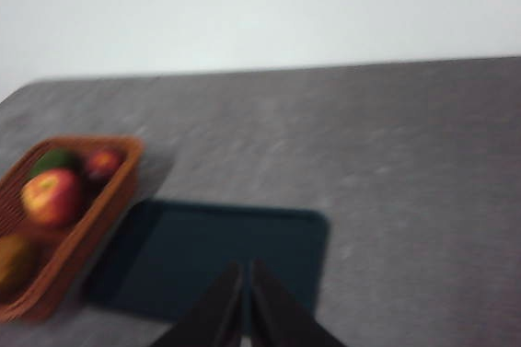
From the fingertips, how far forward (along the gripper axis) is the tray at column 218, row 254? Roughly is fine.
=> The tray at column 218, row 254 is 12 inches ahead.
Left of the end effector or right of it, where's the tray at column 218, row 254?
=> It's left for the tray at column 218, row 254.
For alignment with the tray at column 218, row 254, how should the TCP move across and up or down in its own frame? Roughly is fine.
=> Move the gripper 1 inch left and 7 inches down.
